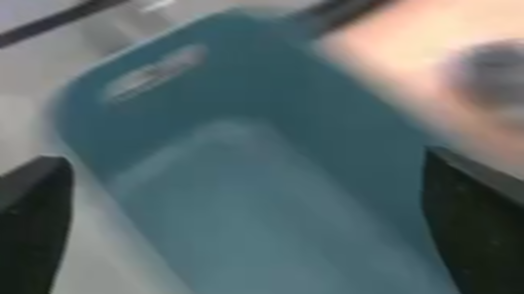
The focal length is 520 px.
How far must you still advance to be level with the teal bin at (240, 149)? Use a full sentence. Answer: Along the tool axis, the teal bin at (240, 149) sits beyond the tool tip by 0.172 m.
